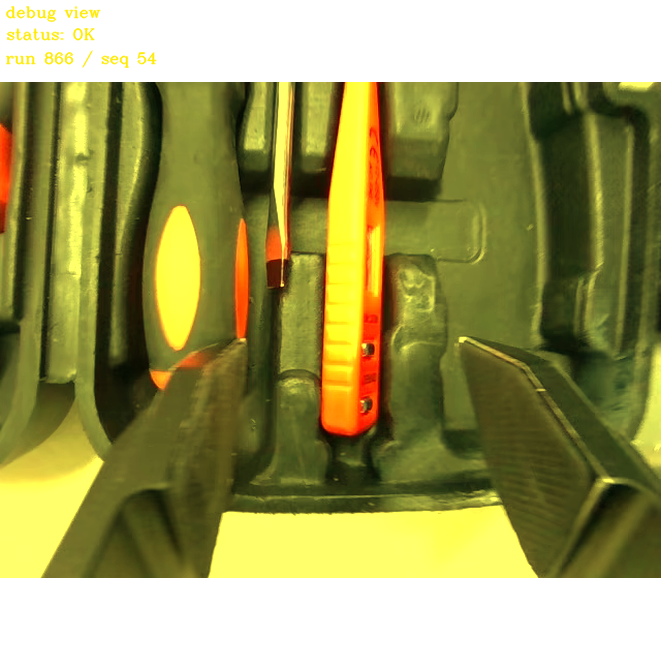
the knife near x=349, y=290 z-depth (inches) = 4.2
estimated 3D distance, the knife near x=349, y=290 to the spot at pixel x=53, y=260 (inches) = 2.9
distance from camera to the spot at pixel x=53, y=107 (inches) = 3.8
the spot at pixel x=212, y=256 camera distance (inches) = 3.9
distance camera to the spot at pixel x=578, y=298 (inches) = 4.6
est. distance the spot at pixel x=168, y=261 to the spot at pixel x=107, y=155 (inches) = 1.2
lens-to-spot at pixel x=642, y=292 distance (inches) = 4.4
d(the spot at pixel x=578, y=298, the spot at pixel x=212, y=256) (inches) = 4.0
